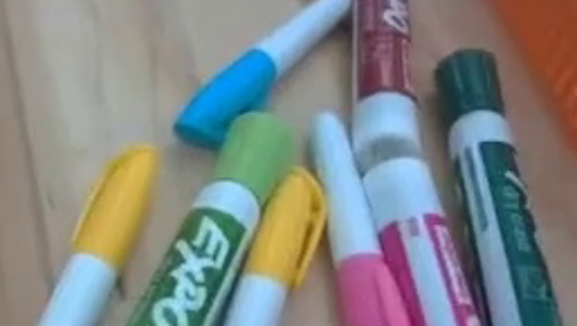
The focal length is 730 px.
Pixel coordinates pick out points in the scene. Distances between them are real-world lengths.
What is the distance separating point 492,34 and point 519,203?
9.0 centimetres

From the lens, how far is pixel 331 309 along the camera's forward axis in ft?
0.605

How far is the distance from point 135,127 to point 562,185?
0.422 ft

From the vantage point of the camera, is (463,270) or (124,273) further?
(463,270)

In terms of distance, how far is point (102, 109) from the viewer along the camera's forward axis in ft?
0.672

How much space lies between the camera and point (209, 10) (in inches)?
9.64

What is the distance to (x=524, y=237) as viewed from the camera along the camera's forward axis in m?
0.196

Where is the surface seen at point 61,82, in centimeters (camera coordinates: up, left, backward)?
(2.4, 6.6, -20.7)

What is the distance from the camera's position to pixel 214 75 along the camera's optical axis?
0.226m

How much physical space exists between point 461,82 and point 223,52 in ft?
0.234

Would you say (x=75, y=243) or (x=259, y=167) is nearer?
(x=75, y=243)

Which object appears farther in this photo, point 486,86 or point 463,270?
point 486,86

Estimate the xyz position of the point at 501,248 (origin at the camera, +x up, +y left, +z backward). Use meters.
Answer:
(-0.022, -0.052, -0.194)

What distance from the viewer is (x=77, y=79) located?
20.9cm

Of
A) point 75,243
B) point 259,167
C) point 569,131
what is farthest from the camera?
point 569,131

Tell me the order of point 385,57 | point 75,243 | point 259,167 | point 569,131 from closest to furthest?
point 75,243, point 259,167, point 385,57, point 569,131

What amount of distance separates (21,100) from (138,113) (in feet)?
0.109

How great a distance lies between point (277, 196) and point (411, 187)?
34mm

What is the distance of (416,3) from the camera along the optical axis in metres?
0.276

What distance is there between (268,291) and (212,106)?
0.192 ft

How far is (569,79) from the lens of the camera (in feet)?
0.814

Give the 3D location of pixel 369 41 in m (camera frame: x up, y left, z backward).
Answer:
(0.035, -0.022, -0.231)

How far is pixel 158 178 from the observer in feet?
0.639
